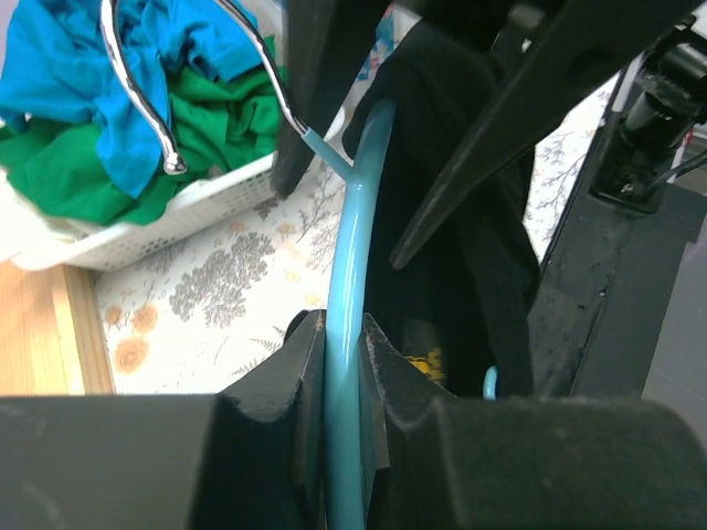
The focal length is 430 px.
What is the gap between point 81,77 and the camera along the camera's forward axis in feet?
1.213

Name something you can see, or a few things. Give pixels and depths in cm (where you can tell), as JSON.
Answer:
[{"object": "shirt", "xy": [463, 254], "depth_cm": 17.6}, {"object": "blue hanger bar", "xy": [346, 319]}]

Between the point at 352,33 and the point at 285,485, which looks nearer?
the point at 285,485

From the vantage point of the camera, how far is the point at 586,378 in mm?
404

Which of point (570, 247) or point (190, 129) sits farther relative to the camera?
point (570, 247)

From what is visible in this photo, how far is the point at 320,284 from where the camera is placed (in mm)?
469

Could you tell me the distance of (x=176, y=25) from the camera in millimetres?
376

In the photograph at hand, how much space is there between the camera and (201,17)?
378mm

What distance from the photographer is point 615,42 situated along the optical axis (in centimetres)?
8.6

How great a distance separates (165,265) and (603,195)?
0.502 metres

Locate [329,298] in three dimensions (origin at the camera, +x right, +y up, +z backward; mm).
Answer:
(-4, -9, -127)

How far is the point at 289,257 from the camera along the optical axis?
1.593 feet

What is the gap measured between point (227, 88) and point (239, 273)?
0.192 meters

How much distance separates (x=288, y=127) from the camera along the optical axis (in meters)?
0.128

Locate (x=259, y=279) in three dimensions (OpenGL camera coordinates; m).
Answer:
(-0.094, -0.012, -0.478)

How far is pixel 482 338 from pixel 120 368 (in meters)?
0.408

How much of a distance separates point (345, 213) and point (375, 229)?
0.104 feet

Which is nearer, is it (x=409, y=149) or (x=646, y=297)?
(x=409, y=149)
